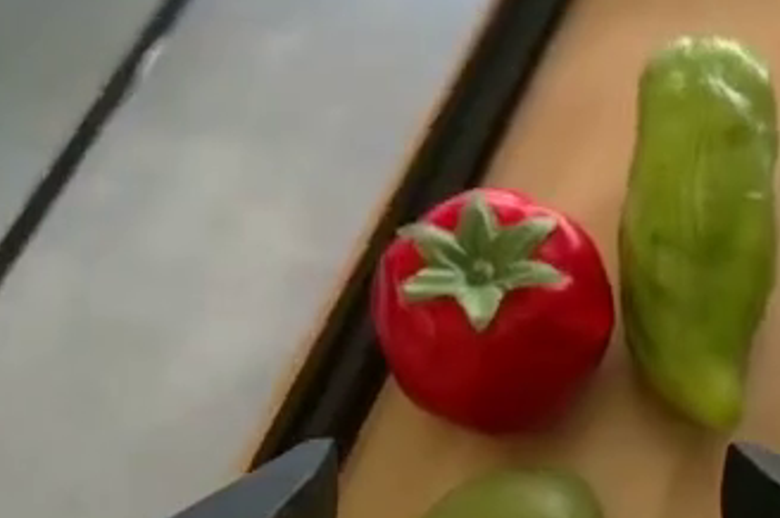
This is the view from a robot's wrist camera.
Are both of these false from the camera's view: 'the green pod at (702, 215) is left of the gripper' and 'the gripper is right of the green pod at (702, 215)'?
Yes
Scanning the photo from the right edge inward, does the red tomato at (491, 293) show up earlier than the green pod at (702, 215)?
No
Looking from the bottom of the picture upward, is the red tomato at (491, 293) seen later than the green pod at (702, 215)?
No
